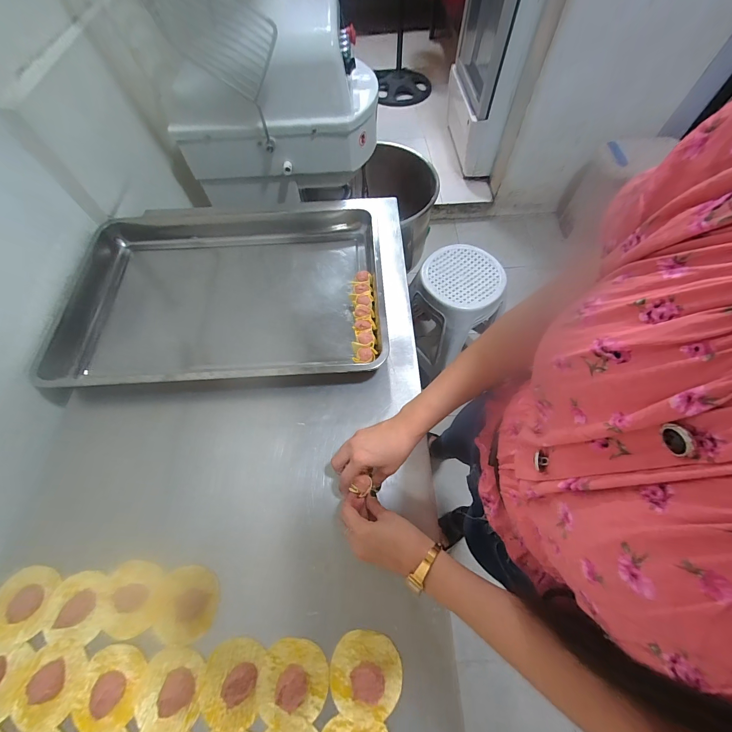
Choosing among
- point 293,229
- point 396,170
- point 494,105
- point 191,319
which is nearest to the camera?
point 191,319

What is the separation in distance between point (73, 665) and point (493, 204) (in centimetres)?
214.3

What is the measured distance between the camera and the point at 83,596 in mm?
411

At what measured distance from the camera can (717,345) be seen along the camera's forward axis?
14.2 centimetres

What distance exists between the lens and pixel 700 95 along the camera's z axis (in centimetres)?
124.0

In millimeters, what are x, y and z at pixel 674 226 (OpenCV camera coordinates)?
(170, -77, 173)

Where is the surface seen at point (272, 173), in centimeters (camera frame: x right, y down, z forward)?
(-25.8, -53.1, 86.6)

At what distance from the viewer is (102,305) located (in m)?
0.651

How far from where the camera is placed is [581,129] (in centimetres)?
138.0

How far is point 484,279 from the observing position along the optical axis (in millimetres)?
1009

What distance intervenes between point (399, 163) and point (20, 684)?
1.582 meters

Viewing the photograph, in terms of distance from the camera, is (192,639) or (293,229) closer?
(192,639)

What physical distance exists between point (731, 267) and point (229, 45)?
0.902 metres

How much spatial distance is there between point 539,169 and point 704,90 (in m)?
0.577

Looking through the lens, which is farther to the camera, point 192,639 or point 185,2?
point 185,2

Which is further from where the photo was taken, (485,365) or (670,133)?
(670,133)

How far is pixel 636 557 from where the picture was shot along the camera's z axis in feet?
0.510

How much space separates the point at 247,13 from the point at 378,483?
88.1 cm

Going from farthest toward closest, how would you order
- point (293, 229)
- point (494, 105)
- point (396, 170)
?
1. point (494, 105)
2. point (396, 170)
3. point (293, 229)

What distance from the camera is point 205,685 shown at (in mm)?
369

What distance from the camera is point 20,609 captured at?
1.326ft

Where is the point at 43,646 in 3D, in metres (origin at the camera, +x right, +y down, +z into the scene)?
(-0.399, 0.348, 0.389)

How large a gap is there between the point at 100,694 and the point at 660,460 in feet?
1.943
